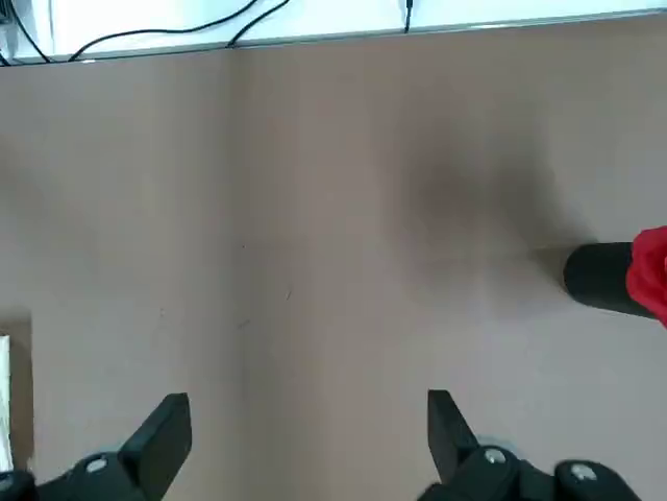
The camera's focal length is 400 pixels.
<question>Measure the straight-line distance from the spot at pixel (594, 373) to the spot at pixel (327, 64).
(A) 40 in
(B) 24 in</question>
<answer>(B) 24 in</answer>
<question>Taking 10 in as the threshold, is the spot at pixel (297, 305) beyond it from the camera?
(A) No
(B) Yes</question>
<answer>(B) Yes</answer>
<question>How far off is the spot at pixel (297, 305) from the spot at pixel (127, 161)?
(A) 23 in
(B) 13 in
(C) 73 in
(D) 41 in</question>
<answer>(B) 13 in</answer>
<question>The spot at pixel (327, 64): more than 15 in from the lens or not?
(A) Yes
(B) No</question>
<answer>(A) Yes</answer>
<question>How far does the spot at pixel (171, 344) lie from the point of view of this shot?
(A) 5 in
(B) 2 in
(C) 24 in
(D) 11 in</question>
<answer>(C) 24 in</answer>
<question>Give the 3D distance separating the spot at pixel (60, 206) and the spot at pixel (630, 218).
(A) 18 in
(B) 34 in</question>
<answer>(B) 34 in</answer>
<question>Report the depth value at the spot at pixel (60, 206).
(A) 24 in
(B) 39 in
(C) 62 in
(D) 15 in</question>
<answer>(A) 24 in</answer>
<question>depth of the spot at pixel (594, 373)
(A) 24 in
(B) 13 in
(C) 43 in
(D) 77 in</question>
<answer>(A) 24 in</answer>
